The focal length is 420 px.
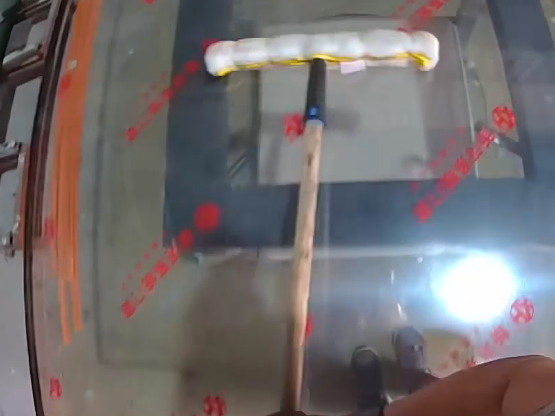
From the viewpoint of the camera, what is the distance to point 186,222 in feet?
2.21

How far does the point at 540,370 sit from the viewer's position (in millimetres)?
298

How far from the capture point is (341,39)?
1.991 feet

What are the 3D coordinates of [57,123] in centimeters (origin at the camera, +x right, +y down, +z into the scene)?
(-90.3, -36.3, 154.3)

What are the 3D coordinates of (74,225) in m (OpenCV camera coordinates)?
(-0.785, 0.052, 1.495)

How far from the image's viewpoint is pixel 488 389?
12.77 inches

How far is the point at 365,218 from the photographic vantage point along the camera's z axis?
653 mm

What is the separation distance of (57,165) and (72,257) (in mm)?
381

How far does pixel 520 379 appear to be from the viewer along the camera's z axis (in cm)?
31.0

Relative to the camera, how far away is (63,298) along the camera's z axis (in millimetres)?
1430

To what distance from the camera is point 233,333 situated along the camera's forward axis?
4.026 feet

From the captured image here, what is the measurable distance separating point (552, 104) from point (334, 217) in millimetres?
421

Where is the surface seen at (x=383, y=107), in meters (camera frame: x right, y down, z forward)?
(0.272, -0.266, 1.057)

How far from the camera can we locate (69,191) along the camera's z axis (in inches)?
60.11
